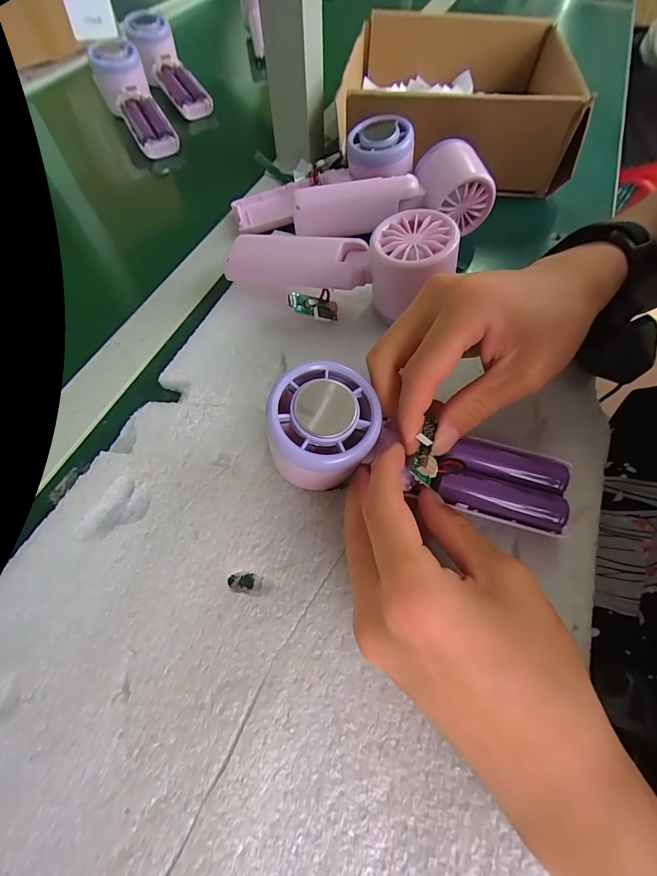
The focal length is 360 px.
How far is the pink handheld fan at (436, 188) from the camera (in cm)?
30.7
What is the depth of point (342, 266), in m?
0.24
